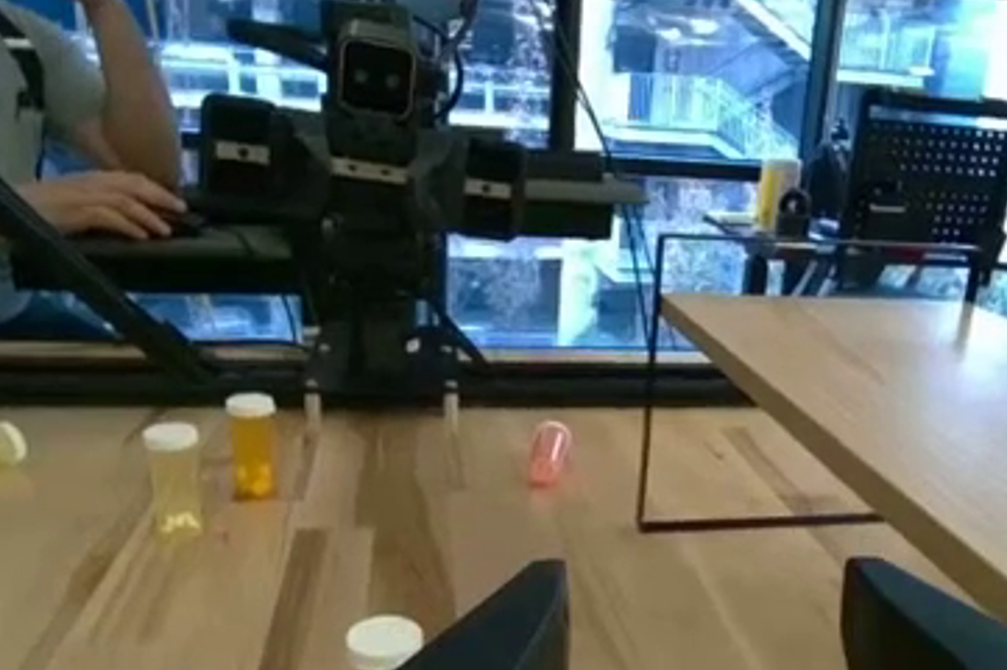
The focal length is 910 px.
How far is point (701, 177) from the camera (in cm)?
357.0
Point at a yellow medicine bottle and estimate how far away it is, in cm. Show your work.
Location: (255, 406)
Endpoints: (251, 395), (251, 498)
Size in the image = 498 − 395 = 103 px
Real size ≈ 6.4 cm
Distance = focal length × real size ÷ size in the image = 910 × 6.4 ÷ 103 = 56.5 cm
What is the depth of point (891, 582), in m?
0.098
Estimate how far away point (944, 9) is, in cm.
352.2
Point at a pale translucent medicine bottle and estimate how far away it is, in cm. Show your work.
Location: (174, 439)
Endpoints: (170, 422), (174, 534)
Size in the image = √((174 − 170)² + (534 − 422)²) = 112 px
Real size ≈ 6.5 cm
Distance = focal length × real size ÷ size in the image = 910 × 6.5 ÷ 112 = 52.8 cm
